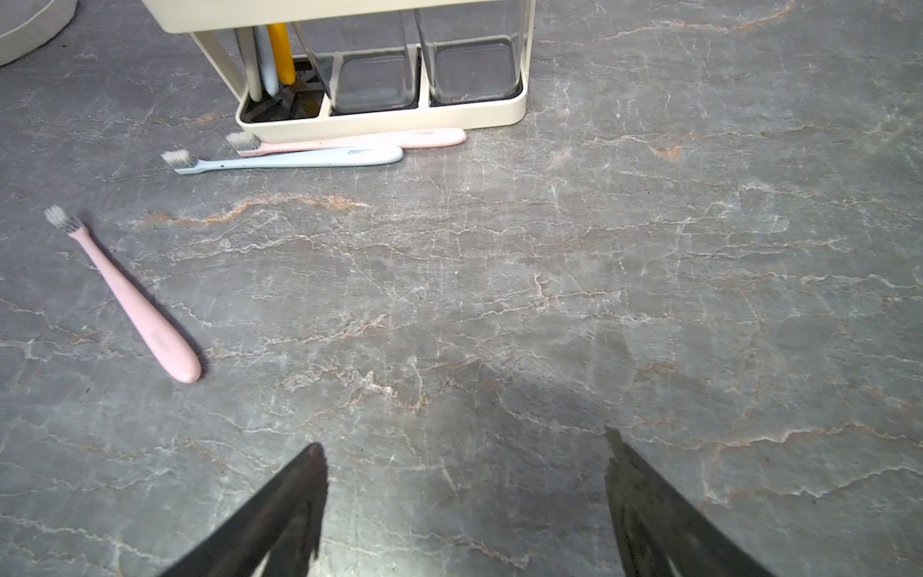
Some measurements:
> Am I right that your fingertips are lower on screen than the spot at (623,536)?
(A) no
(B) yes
(A) no
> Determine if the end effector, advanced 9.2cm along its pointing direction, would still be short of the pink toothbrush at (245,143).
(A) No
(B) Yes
(B) Yes
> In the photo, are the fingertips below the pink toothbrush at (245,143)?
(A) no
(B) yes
(B) yes
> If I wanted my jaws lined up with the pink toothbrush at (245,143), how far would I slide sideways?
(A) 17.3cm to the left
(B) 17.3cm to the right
(A) 17.3cm to the left
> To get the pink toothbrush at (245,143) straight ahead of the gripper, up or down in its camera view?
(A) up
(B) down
(A) up
